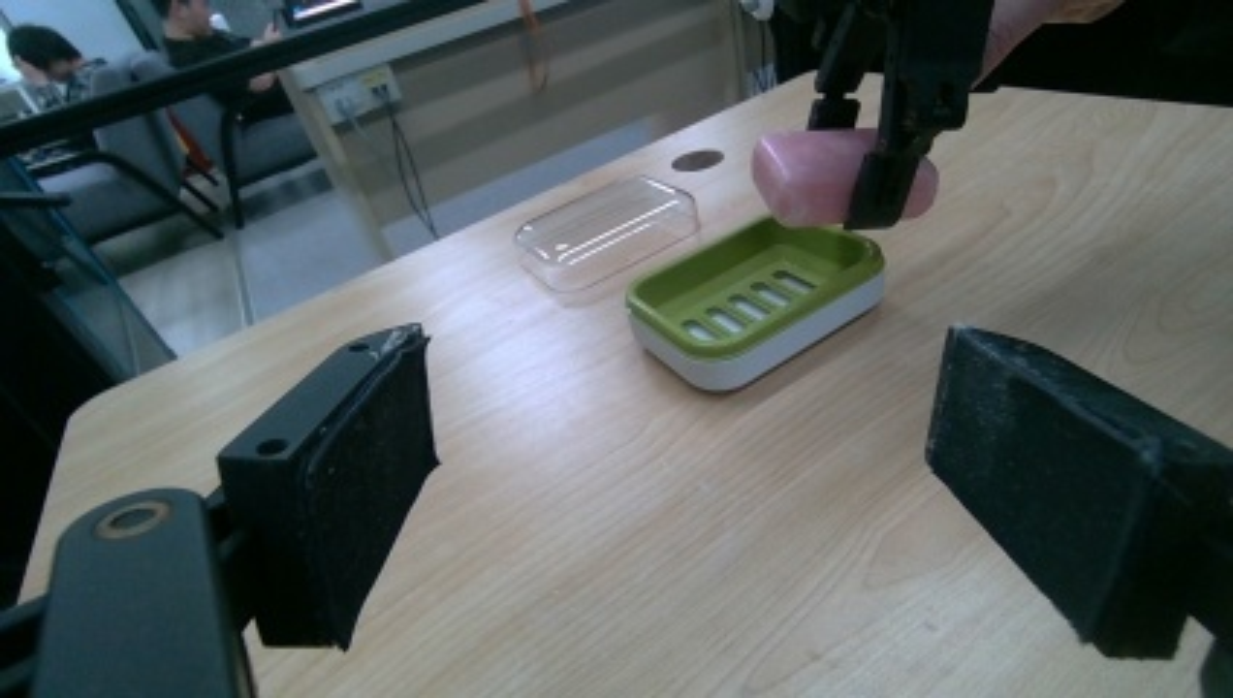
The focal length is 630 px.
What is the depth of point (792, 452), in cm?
29.1
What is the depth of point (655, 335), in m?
0.340
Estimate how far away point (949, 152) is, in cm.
48.0
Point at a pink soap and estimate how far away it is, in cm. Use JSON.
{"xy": [806, 161], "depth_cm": 29.2}
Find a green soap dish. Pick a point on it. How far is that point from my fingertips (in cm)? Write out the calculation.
Where the fingertips would meet: at (673, 360), depth ≈ 11.2 cm
Green soap dish: at (777, 283), depth ≈ 36.8 cm
Ahead = object depth - fingertip depth = 36.8 - 11.2 = 25.6 cm
Right of the fingertips ≈ 8.4 cm
Down from the fingertips ≈ -4.0 cm
Distance = √(ahead² + right² + down²) = √(25.6² + 8.4² + (-4.0)²) = 27.2 cm
